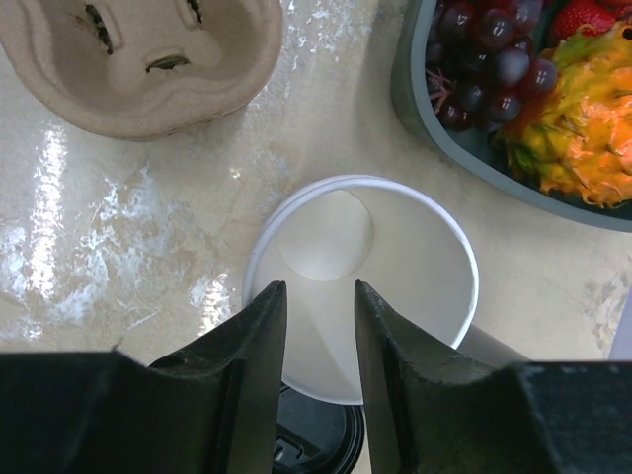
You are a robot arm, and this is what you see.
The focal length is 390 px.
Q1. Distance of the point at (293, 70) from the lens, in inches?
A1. 10 inches

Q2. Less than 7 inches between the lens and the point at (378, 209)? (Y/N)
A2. N

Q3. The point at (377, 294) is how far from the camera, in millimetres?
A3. 126 millimetres

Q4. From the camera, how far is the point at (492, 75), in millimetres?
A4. 209 millimetres

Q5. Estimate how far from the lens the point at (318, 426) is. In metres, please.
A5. 0.28 metres

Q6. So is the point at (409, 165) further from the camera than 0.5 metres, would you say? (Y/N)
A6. N

